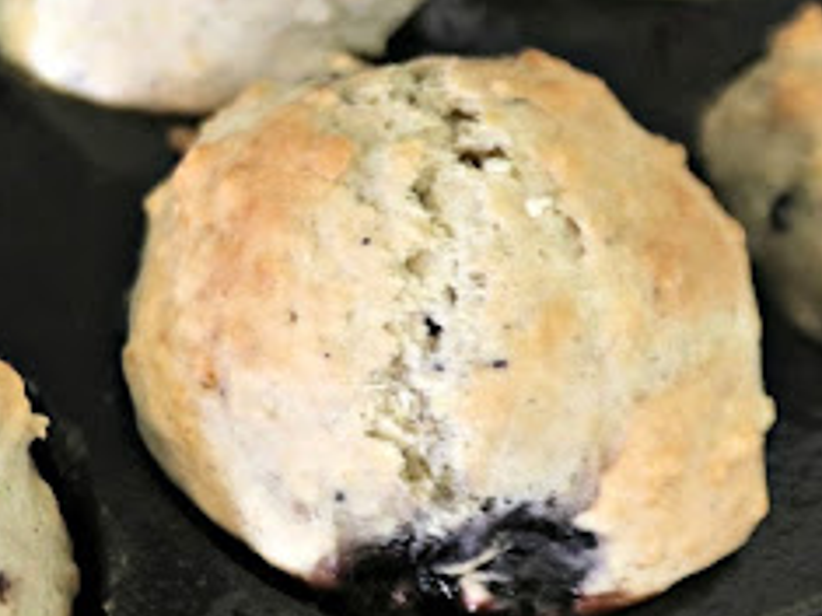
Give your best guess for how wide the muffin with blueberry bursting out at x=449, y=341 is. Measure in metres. approx. 0.074 m
